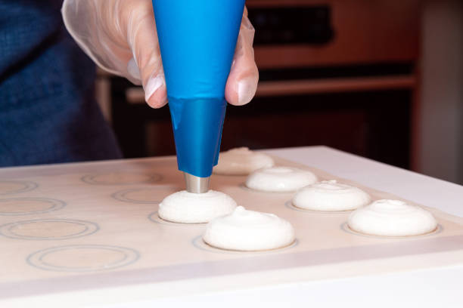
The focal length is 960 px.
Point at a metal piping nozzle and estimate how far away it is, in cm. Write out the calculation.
Location: (196, 183)
Edges: (184, 179), (208, 188)
Apparent span = sqrt((208 - 184)^2 + (188 - 179)^2) = 26 px
Real span: about 1.3 cm
Distance = focal length * real span / apparent span = 960 * 1.3 / 26 = 48.0 cm
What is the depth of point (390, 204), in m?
0.460
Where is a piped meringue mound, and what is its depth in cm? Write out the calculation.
Location: (249, 231)
Edges: (205, 232), (293, 232)
Apparent span = 293 - 205 = 88 px
Real span: about 4.0 cm
Distance = focal length * real span / apparent span = 960 * 4.0 / 88 = 43.6 cm
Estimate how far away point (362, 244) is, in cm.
43.2
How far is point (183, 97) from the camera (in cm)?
45.7
